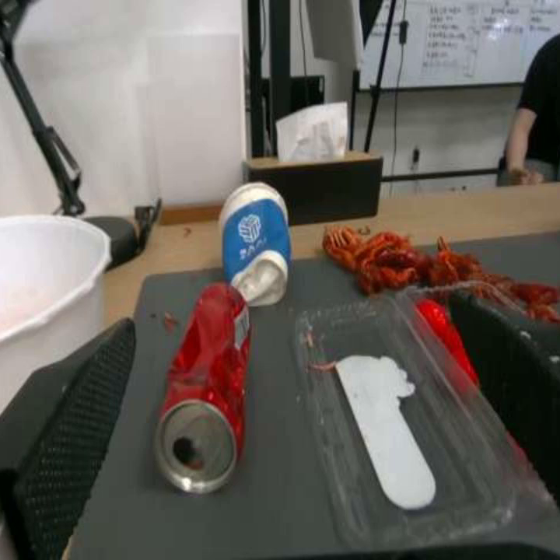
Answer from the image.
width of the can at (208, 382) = 6cm
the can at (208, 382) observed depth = 25cm
